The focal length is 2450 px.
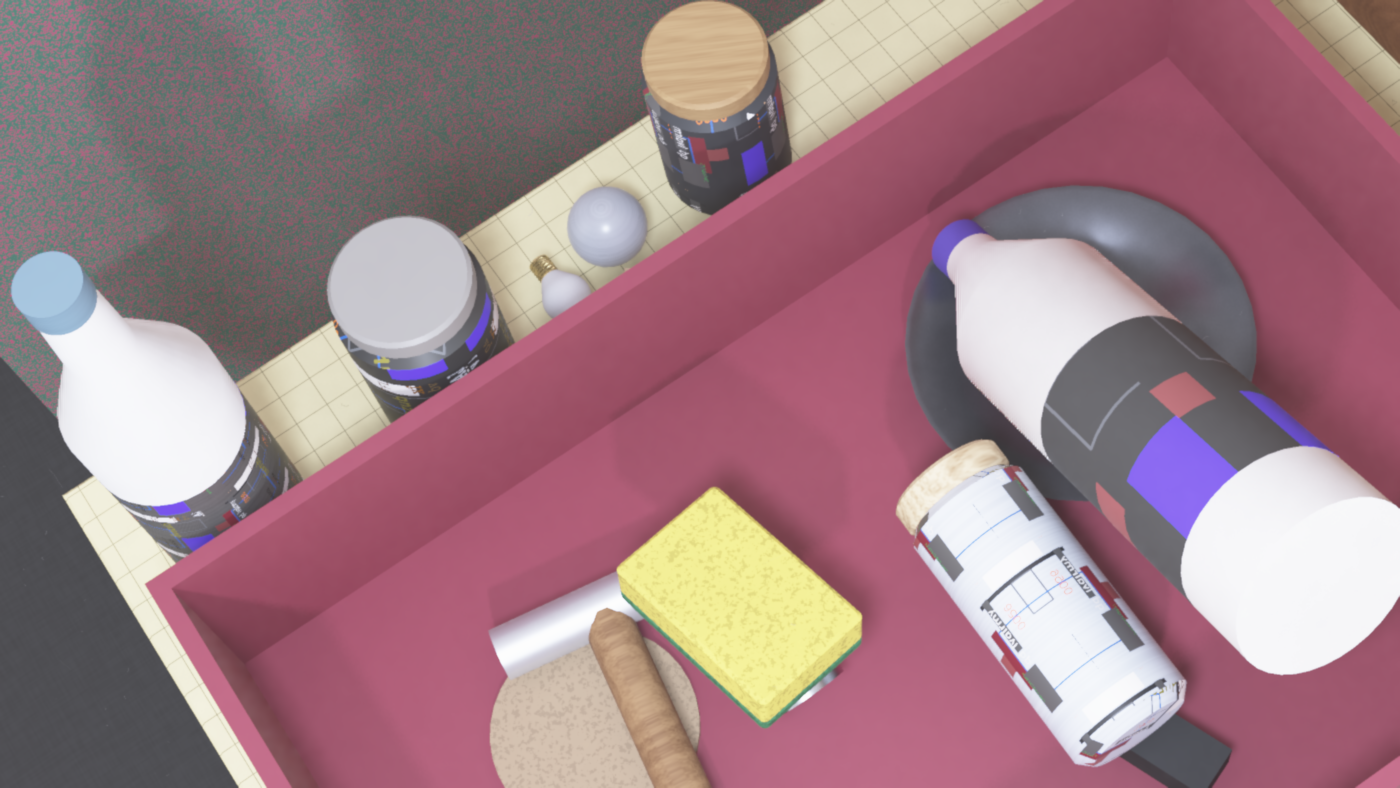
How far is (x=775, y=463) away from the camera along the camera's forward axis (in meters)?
1.246

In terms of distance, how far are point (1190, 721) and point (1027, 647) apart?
111mm

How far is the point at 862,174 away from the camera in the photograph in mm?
1212

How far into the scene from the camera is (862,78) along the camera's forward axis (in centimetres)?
133.4

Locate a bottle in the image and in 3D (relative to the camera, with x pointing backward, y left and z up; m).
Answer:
(1175, 448), at (-1.040, -0.202, -0.023)

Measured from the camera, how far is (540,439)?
1233 millimetres

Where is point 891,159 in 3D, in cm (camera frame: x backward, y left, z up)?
(-121.7, -9.5, 11.7)

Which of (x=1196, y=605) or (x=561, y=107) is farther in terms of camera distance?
(x=561, y=107)

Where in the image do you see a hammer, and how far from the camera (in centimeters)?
(620, 668), 118.1 centimeters

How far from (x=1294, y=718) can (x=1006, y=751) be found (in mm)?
137

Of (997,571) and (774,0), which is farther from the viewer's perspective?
(774,0)

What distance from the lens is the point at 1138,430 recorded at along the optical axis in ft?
3.472

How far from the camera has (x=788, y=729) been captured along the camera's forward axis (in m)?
1.189

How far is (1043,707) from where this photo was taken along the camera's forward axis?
3.650 feet

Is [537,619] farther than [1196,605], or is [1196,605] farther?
[537,619]

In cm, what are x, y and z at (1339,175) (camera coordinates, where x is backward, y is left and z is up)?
(-120.8, -31.6, 10.8)

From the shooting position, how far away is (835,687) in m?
1.195

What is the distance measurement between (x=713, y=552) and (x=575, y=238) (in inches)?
8.95

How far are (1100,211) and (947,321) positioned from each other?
99mm
